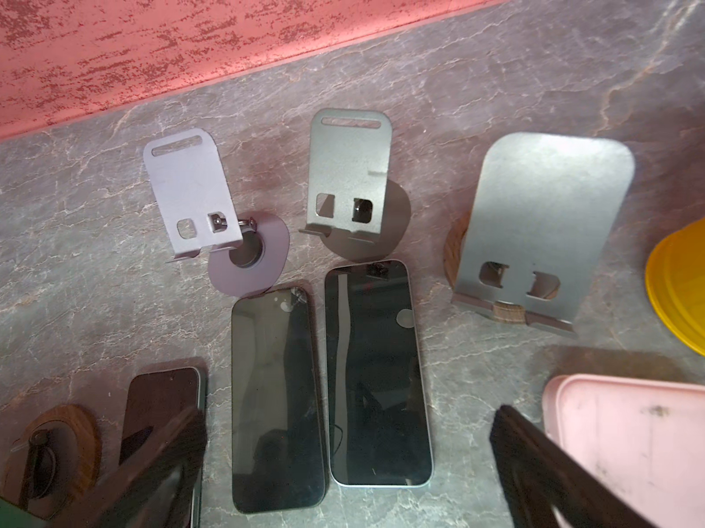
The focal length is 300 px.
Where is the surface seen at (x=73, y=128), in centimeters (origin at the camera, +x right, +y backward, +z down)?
(-40.1, -41.0, -18.2)

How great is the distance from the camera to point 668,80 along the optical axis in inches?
10.20

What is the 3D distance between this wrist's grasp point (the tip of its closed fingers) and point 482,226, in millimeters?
137

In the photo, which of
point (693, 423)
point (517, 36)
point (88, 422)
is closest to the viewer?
point (693, 423)

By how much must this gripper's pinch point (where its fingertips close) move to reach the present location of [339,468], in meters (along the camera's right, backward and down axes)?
(-0.005, -0.112, 0.083)

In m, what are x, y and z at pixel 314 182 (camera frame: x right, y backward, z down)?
(-0.028, -0.218, -0.057)

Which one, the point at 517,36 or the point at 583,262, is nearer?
the point at 583,262

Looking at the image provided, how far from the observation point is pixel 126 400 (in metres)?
0.26

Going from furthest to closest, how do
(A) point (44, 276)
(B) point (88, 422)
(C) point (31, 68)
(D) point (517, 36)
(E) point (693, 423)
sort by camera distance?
(C) point (31, 68), (A) point (44, 276), (D) point (517, 36), (B) point (88, 422), (E) point (693, 423)

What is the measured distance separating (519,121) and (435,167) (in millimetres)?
86

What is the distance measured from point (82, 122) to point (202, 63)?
196 mm

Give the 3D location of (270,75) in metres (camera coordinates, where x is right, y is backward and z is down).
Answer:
(-0.102, -0.362, -0.221)

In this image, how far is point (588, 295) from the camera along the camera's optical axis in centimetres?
21.9

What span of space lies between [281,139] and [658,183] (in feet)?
1.10

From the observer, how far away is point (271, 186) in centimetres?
30.7

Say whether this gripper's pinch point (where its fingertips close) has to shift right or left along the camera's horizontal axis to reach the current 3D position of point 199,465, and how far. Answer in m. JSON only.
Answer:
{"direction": "left", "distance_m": 0.046}

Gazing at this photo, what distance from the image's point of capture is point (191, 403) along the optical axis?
238 mm

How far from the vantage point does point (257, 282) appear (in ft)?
0.90

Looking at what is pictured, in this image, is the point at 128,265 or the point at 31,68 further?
the point at 31,68

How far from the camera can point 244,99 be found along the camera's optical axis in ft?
1.18

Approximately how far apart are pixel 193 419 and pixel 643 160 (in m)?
0.34

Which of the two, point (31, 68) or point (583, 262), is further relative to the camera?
point (31, 68)

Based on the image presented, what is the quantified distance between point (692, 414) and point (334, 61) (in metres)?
0.41

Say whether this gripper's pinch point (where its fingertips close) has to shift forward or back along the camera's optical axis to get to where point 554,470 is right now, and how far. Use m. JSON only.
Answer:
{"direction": "back", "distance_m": 0.024}

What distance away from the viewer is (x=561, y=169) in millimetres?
157

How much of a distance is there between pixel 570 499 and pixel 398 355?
158 mm

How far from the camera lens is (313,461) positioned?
212mm
